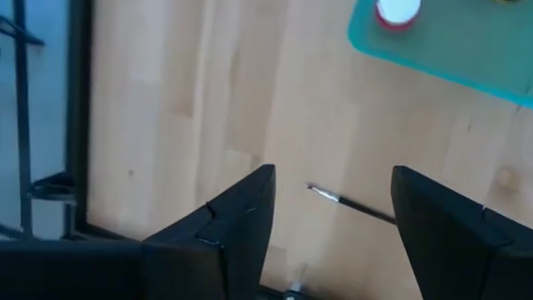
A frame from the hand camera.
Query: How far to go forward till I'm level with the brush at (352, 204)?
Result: 0.207 meters
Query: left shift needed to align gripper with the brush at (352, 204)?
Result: No
